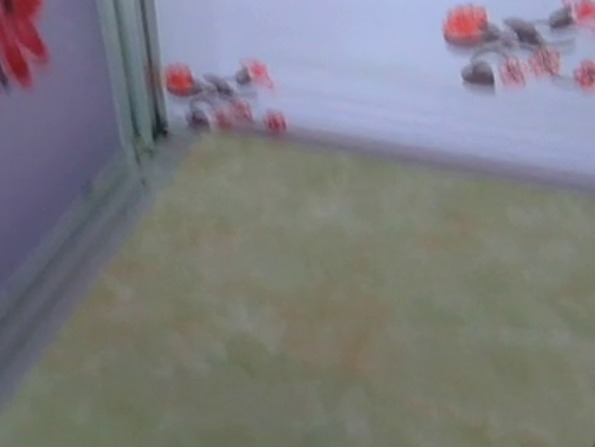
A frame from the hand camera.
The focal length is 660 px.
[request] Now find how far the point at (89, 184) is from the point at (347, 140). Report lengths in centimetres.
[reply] Just about 22.2 cm.
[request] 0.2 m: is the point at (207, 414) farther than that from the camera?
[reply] Yes.
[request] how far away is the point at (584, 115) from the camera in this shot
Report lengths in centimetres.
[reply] Estimated at 49.1 cm.
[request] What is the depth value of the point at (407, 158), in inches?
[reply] The camera is 21.3 in from the point at (407, 158).
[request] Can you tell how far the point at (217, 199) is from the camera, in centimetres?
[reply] The point at (217, 199) sits about 48.5 cm away.
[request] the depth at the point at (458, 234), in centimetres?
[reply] I'd say 46.0 cm.
